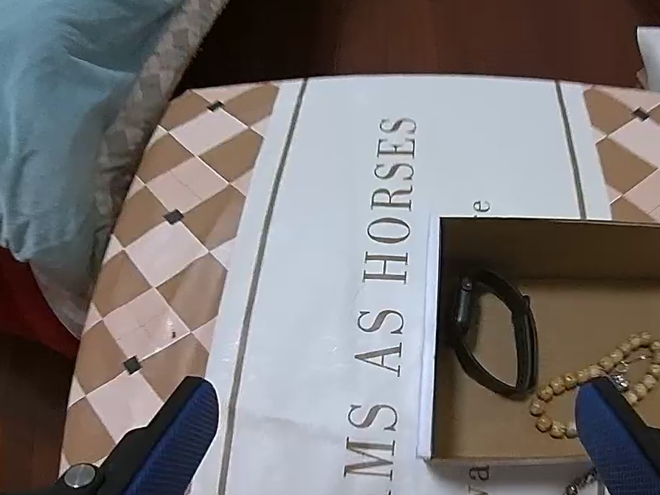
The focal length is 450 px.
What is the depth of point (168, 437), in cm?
8.2
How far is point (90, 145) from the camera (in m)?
0.33
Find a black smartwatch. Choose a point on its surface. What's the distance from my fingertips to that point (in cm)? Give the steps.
Where the fingertips would meet: at (393, 368), depth ≈ 13.1 cm
Black smartwatch: at (483, 279), depth ≈ 26.9 cm
Forward = object depth − fingertip depth = 26.9 − 13.1 = 13.8 cm
Right of the fingertips ≈ 5.4 cm
Down from the fingertips ≈ -1.7 cm
Distance = √(forward² + right² + down²) = √(13.8² + 5.4² + (-1.7)²) = 14.9 cm
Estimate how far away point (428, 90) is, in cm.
37.0
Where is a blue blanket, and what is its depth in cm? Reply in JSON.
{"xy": [49, 0], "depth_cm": 28.6}
